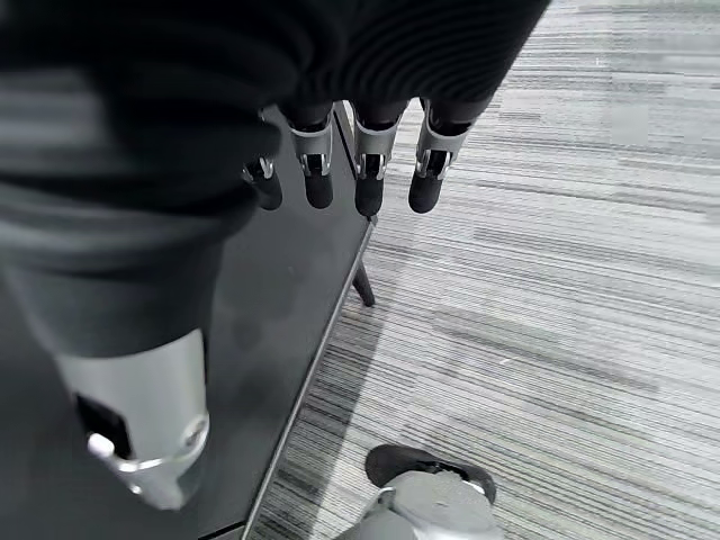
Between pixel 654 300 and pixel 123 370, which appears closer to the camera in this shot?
pixel 123 370

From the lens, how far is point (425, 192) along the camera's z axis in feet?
0.531

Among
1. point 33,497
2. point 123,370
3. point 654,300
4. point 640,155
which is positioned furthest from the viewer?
point 640,155

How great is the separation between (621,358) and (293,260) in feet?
1.720

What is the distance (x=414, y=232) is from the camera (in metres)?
0.716

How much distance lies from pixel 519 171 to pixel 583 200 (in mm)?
129

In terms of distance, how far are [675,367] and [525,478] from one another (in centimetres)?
26.8

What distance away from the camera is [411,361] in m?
0.607

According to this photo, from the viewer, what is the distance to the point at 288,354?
13.47 inches

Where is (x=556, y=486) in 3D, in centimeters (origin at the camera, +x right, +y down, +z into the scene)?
(29.1, 27.3, 48.6)

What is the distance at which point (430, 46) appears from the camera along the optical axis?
0.064 meters

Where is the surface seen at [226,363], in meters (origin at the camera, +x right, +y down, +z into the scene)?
(-0.085, 0.056, 0.259)

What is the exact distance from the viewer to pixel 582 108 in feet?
2.408

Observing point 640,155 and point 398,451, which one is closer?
point 398,451

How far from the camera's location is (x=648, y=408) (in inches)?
19.49

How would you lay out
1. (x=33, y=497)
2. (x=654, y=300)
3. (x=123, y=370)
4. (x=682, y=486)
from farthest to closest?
(x=654, y=300), (x=682, y=486), (x=33, y=497), (x=123, y=370)

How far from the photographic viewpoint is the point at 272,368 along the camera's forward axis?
1.058 ft

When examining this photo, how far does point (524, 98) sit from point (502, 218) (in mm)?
319

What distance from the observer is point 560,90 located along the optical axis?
767 mm

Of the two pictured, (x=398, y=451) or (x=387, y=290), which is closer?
(x=398, y=451)

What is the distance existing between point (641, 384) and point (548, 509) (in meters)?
0.222

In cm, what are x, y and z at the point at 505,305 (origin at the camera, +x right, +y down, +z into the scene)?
(27.7, 3.2, 60.7)

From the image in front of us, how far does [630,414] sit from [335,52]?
0.633m
